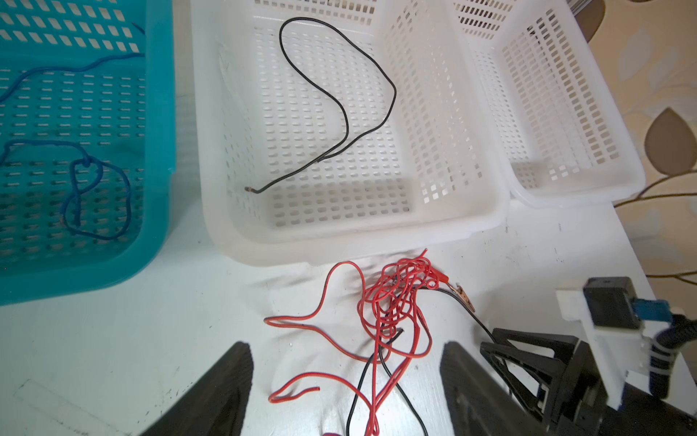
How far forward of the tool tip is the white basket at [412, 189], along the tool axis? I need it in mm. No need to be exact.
It's 240 millimeters.

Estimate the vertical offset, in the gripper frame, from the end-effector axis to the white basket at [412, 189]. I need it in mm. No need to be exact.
The gripper should go 25 millimeters down.

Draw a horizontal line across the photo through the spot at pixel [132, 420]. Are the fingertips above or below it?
The fingertips appear above the spot at pixel [132, 420] in the photo.

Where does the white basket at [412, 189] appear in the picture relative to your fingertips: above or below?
The white basket at [412, 189] appears above the fingertips in the picture.

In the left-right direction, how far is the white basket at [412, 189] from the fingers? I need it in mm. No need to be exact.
I'd say 89 millimeters right.

